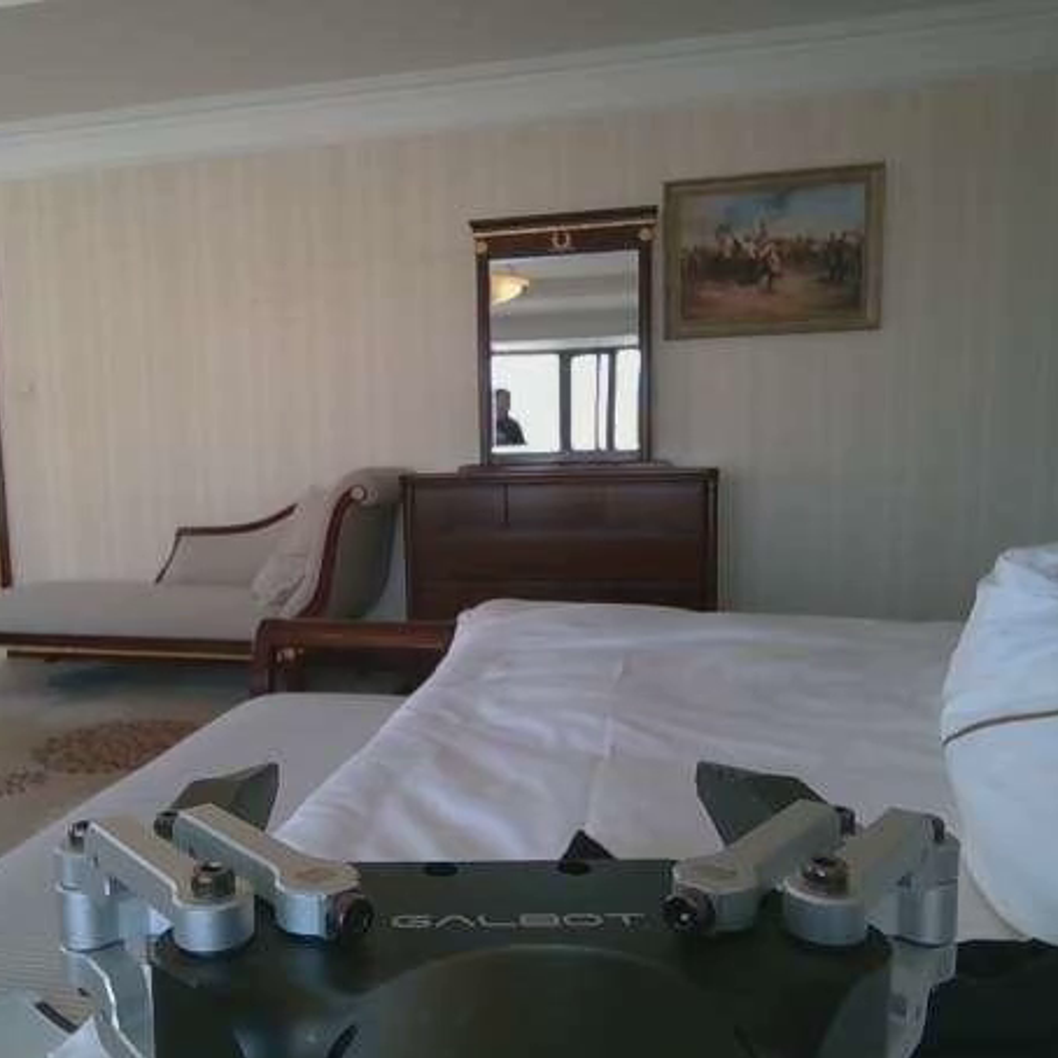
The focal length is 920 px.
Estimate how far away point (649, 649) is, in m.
1.444
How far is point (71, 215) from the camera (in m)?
4.104
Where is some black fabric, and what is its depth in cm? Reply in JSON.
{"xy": [1028, 1014], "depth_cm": 48.2}
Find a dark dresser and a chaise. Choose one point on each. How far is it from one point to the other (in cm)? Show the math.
Dark dresser: pixel (562, 534), depth ≈ 334.2 cm
Chaise: pixel (313, 560), depth ≈ 334.1 cm
Offset across the image ≈ 91.0 cm
Depth offset = 334.2 − 334.1 = 0.1 cm
Total distance = √(offset across the image² + depth offset²) = √(91.0² + 0.1²) = 91.0 cm
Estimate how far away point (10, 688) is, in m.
3.837
